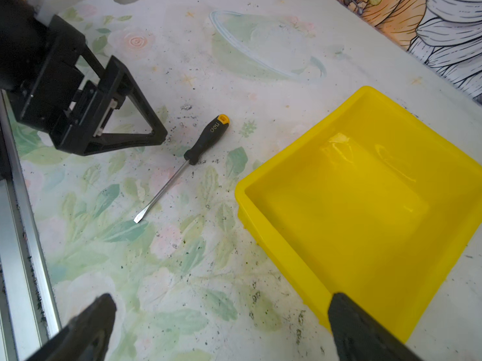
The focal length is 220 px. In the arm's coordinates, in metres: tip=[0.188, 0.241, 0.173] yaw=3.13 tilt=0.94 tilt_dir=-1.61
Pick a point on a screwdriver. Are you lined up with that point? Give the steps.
Screwdriver: at (216, 127)
Spot straight below the gripper: (215, 301)
Offset right in the image ≈ 0.000 m
Offset up in the image ≈ 0.203 m
Image right, in the arm's axes = (cos(yaw), sin(yaw)) = (cos(3.13), sin(3.13)) = (-1.000, 0.012)
Image up, in the arm's axes = (-sin(yaw), cos(yaw)) = (-0.012, -1.000)
Move = offset right * image right + offset up * image up = 0.000 * (-1.000, 0.012) + 0.203 * (-0.012, -1.000) = (-0.002, -0.203) m
Target = tip + move = (0.188, 0.241) + (-0.002, -0.203) = (0.186, 0.038) m
Distance to move = sqrt((-0.002)^2 + (-0.203)^2) = 0.203 m
Lined up (within 0.02 m)? 0.203 >= 0.02, so no
